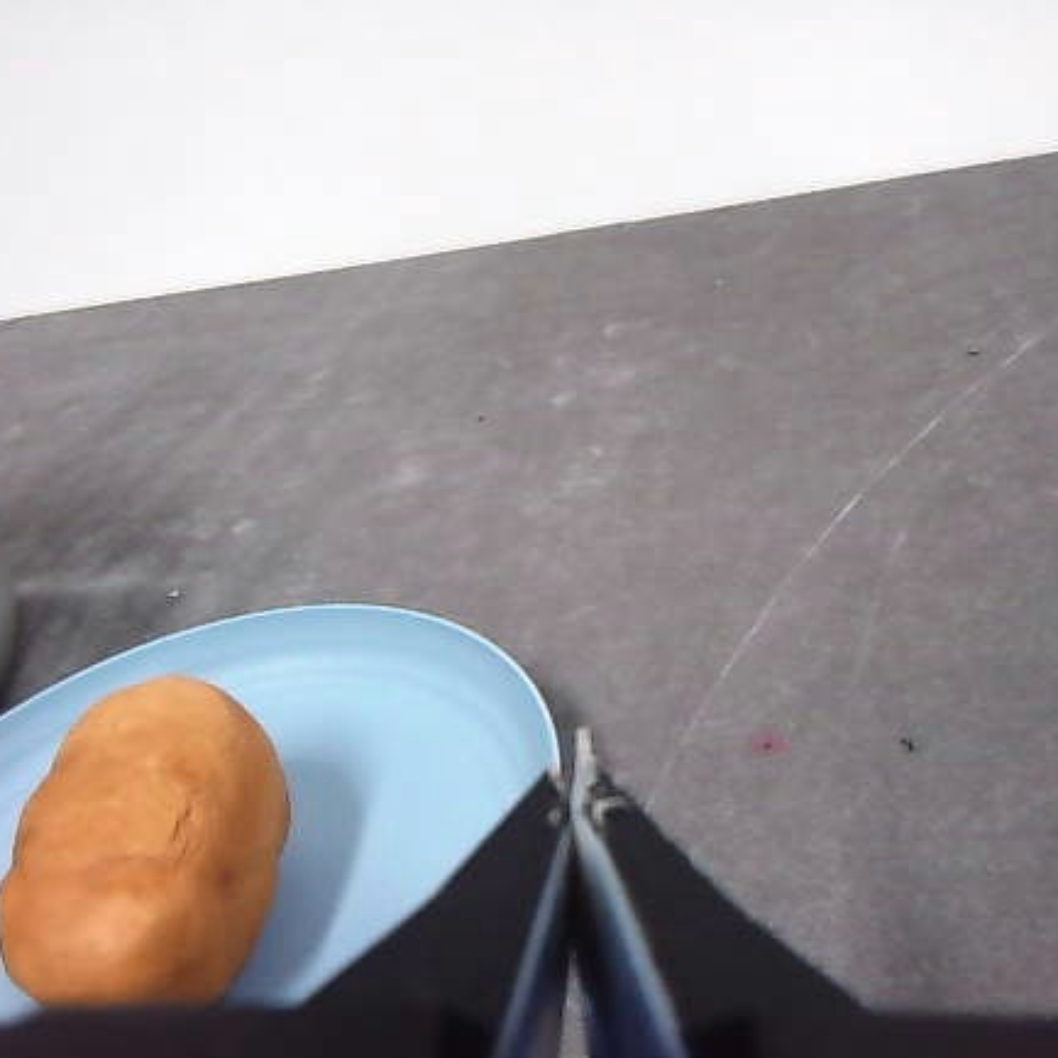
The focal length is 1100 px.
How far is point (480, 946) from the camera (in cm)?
8.7
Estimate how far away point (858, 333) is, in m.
0.529
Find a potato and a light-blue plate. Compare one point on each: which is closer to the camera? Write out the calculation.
Potato: pixel (135, 893), depth ≈ 23.6 cm
Light-blue plate: pixel (414, 734), depth ≈ 33.3 cm
Depths: 23.6 < 33.3
Closer: potato
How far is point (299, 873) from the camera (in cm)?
29.8
